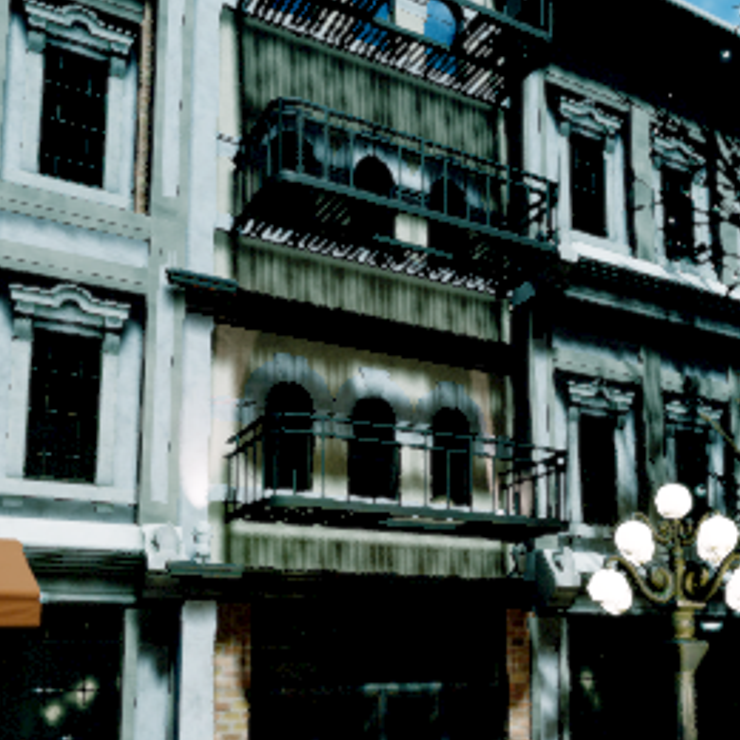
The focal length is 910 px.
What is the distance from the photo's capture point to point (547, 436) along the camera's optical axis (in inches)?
416

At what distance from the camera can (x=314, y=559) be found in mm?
9244

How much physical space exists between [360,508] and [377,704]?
2.28 metres

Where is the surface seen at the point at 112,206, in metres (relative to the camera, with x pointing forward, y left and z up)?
(9.62, 2.49, 1.51)

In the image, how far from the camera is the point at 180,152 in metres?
9.65

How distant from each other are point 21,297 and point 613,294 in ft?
22.0

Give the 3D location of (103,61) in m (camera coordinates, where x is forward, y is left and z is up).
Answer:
(10.11, 2.62, 2.98)

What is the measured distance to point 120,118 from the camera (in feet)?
32.8

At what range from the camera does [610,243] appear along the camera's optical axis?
12.0 m

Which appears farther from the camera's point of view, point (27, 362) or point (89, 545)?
point (27, 362)

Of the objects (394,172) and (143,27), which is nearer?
(143,27)

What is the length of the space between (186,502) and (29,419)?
1529 millimetres

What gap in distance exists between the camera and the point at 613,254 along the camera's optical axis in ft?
37.5

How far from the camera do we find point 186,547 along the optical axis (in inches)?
337

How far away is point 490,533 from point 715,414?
4.21m

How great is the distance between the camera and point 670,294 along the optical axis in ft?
38.4

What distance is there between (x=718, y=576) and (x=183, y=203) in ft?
20.7

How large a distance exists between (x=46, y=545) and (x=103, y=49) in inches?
204

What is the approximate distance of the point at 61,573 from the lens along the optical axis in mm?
7874

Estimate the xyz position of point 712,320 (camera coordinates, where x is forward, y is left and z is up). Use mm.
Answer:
(12077, -4583, 604)

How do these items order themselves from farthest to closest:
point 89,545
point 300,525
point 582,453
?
1. point 582,453
2. point 300,525
3. point 89,545

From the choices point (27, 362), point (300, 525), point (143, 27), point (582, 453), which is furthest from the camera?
point (582, 453)

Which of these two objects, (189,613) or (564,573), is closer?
(189,613)
